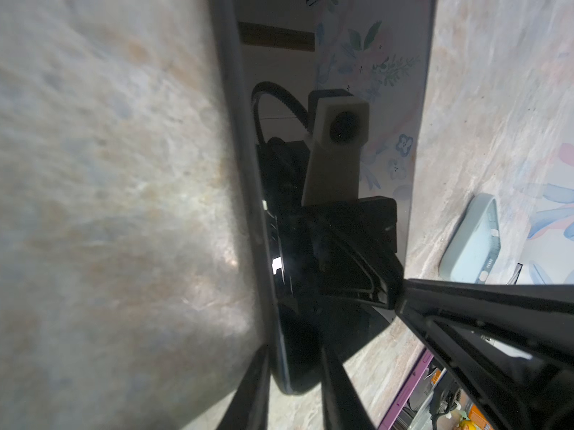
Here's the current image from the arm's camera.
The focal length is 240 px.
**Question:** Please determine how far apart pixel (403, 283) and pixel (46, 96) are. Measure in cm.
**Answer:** 13.2

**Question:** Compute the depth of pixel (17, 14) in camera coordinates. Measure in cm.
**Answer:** 4.0

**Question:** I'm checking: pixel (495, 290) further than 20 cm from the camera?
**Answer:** no

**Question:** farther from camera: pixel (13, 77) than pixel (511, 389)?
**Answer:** no

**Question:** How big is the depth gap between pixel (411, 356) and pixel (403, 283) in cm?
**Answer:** 10.0

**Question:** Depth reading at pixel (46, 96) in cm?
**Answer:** 4.4

